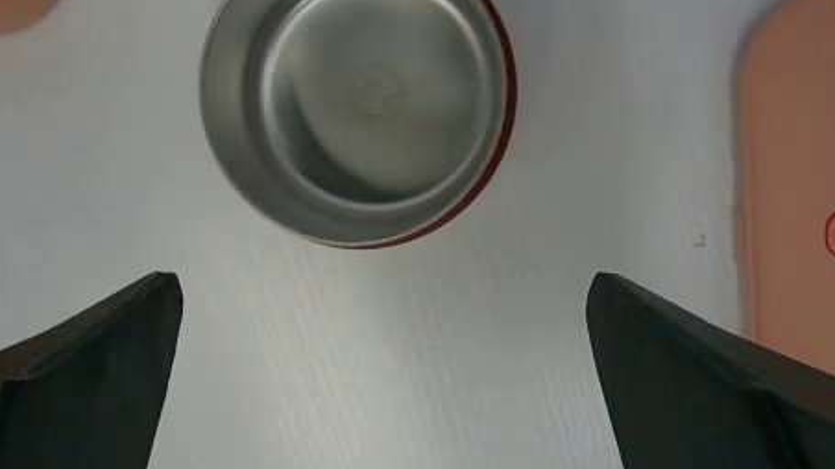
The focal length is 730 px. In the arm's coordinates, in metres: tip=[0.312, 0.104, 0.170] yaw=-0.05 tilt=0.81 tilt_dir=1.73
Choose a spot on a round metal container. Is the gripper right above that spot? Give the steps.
Round metal container: at (359, 93)
Where the gripper would land: (450, 227)
Offset right in the picture ≈ -0.044 m
Offset up in the picture ≈ 0.050 m
Picture right, in the arm's axes = (cos(yaw), sin(yaw)) = (cos(-0.05), sin(-0.05)) = (0.999, -0.050)
Picture up, in the arm's axes = (-sin(yaw), cos(yaw)) = (0.050, 0.999)
Move = offset right × picture right + offset up × picture up = -0.044 × (0.999, -0.050) + 0.050 × (0.050, 0.999) = (-0.041, 0.052) m
Goal = tip + move = (0.312, 0.104) + (-0.041, 0.052) = (0.271, 0.156) m
Length of the move = √((-0.041)² + 0.052²) = 0.066 m
Lined up (within 0.02 m)? 0.066 ≥ 0.02, so no
